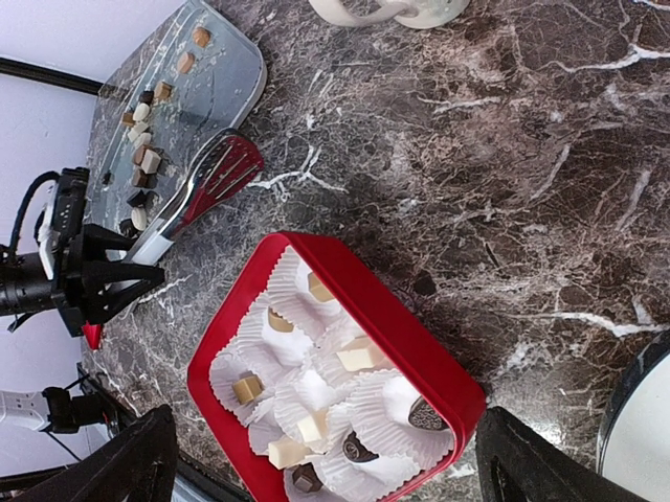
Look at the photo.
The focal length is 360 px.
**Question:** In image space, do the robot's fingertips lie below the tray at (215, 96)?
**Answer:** Yes.

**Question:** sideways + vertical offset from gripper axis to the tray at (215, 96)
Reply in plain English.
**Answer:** Shift 130 mm left and 87 mm up.

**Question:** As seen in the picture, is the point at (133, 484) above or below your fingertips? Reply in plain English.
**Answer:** In the picture, the point at (133, 484) is below the fingertips.

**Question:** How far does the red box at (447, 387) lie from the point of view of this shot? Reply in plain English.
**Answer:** I'd say 180 mm.

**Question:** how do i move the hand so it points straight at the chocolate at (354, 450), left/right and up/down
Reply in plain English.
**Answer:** Go 21 mm right and 143 mm down.

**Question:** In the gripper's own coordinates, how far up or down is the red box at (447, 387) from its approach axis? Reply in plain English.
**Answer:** You'd move 58 mm down.

